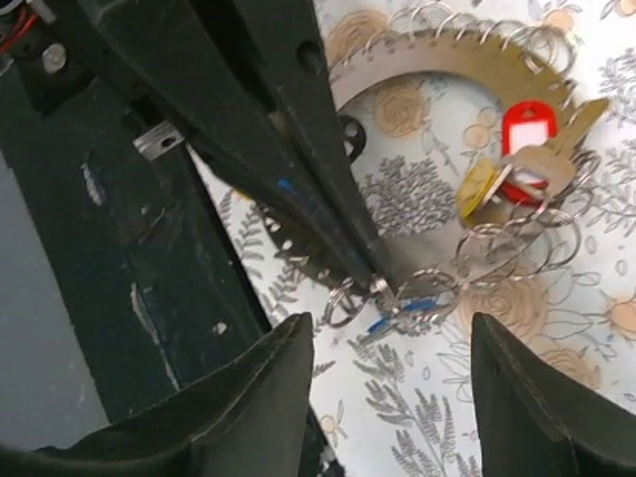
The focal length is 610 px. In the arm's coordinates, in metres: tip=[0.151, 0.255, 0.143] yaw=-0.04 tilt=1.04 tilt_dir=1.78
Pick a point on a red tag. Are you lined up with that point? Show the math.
Red tag: pixel (530, 119)
Where the gripper would land, going straight down: (507, 325)
Gap right in the image ~ 0.017 m
Gap up in the image ~ 0.082 m
Image right, in the arm's axes = (cos(yaw), sin(yaw)) = (cos(-0.04), sin(-0.04)) = (0.999, -0.040)
Image up, in the arm's axes = (-sin(yaw), cos(yaw)) = (0.040, 0.999)
Move = gap right * image right + gap up * image up = 0.017 * (0.999, -0.040) + 0.082 * (0.040, 0.999) = (0.020, 0.081) m
Target = tip + move = (0.151, 0.255) + (0.020, 0.081) = (0.171, 0.336) m
Length of the move = sqrt(0.020**2 + 0.081**2) = 0.083 m
Lined up (within 0.02 m)? 0.083 >= 0.02, so no
